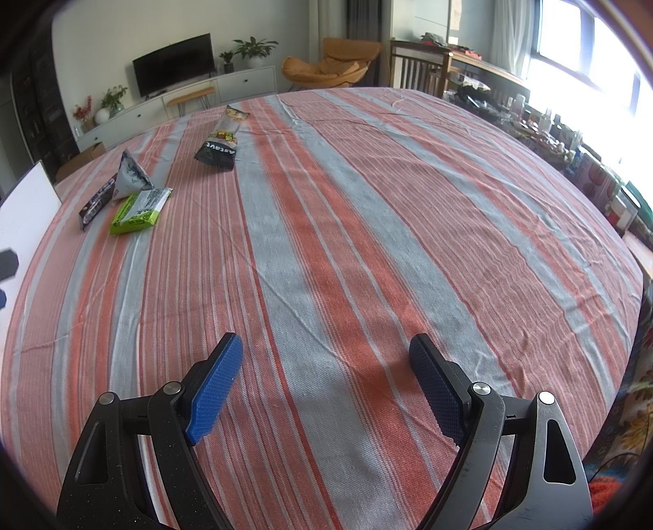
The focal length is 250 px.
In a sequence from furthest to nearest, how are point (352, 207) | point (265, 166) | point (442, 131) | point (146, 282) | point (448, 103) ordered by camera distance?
point (448, 103)
point (442, 131)
point (265, 166)
point (352, 207)
point (146, 282)

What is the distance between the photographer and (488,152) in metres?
0.282

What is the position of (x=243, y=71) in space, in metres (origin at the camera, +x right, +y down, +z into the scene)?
(-0.810, -2.033, 1.892)

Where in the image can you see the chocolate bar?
(97, 202)

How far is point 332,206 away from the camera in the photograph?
19.0 centimetres

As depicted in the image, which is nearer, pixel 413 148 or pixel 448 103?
pixel 413 148

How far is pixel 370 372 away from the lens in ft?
0.368

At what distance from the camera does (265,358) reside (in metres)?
0.117

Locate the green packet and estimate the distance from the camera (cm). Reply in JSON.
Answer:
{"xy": [141, 210], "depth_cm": 18.3}

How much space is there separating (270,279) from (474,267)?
13.5 centimetres

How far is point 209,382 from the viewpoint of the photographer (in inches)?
3.03

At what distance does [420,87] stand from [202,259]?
2.235 meters

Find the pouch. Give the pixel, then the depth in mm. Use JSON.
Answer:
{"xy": [131, 175], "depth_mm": 207}

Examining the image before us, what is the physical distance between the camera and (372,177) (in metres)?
0.219

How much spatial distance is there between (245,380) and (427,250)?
13.7 cm

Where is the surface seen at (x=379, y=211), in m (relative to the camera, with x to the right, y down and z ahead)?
(0.043, -0.045, 0.187)

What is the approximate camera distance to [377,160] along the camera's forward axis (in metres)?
0.240

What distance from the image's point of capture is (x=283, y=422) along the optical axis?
98 mm

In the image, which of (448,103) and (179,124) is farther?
(448,103)

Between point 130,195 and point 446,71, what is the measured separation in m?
2.005

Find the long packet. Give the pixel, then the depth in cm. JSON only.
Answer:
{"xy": [223, 141], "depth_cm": 24.9}
